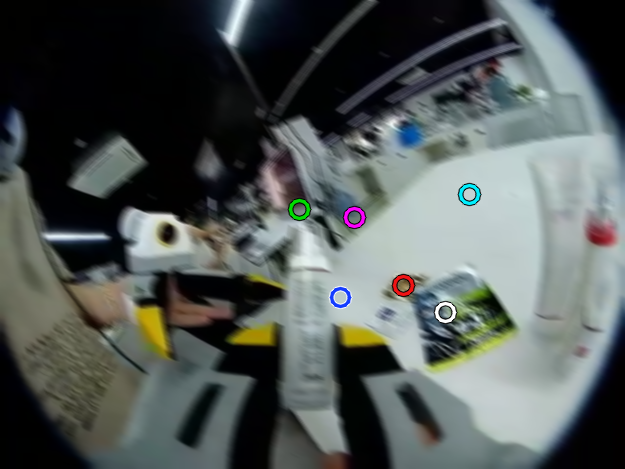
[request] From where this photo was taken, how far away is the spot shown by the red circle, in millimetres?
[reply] Around 328 mm
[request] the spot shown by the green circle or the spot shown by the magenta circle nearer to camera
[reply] The spot shown by the green circle
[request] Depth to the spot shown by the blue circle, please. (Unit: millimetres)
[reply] Around 408 mm
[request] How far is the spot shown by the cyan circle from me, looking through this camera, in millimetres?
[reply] Around 449 mm
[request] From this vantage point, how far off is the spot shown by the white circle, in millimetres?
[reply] Around 221 mm
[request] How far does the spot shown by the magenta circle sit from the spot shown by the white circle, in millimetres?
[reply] Around 3357 mm
